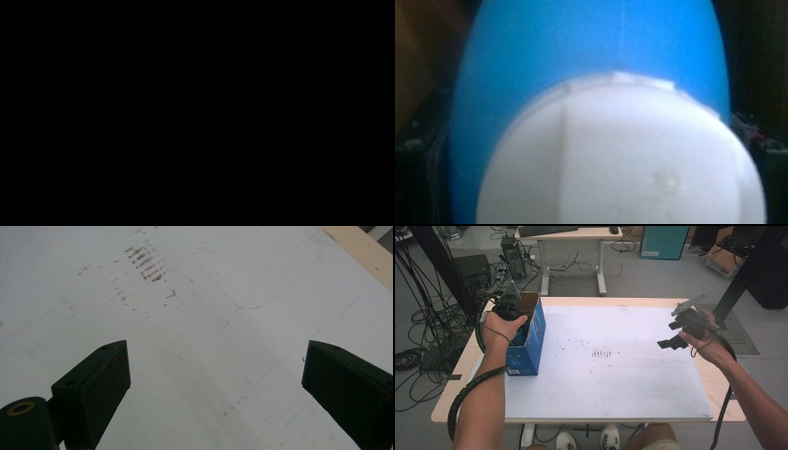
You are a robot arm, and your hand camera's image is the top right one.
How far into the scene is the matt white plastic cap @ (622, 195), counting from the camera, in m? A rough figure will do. 0.06
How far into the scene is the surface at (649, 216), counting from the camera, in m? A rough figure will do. 0.06
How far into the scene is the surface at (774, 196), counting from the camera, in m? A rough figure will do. 0.08
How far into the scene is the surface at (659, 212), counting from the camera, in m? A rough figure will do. 0.06
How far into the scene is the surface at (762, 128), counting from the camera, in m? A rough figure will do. 0.09
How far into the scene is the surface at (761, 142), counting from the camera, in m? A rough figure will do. 0.08
